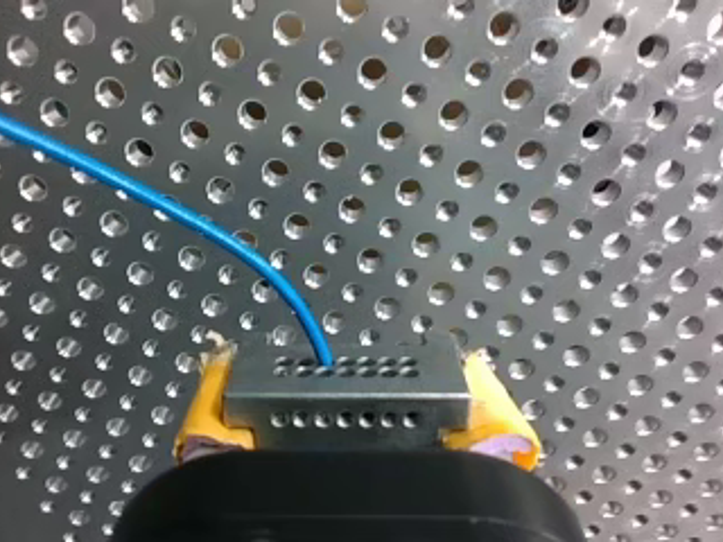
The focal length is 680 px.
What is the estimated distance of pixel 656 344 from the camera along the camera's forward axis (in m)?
0.25

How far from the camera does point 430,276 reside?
241 millimetres

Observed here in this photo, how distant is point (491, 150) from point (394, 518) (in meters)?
0.16

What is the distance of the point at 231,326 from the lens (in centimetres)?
25.0

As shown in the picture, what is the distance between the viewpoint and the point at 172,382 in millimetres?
264

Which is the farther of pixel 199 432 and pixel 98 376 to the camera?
pixel 98 376

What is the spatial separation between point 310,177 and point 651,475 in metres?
0.18

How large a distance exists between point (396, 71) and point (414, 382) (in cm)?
12.5

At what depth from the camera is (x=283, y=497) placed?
78 millimetres

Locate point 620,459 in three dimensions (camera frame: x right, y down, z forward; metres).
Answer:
(0.103, 0.076, 0.276)

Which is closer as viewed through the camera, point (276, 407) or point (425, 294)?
point (276, 407)

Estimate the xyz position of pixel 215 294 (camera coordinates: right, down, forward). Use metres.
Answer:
(-0.053, 0.009, 0.244)

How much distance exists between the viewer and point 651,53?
0.695 ft

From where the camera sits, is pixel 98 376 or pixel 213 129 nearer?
pixel 213 129

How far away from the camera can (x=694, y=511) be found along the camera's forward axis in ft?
0.95

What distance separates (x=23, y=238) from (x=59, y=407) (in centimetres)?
7.4

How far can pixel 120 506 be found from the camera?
292 millimetres

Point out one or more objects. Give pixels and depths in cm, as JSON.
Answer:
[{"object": "perforated table", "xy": [586, 170], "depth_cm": 22.4}]
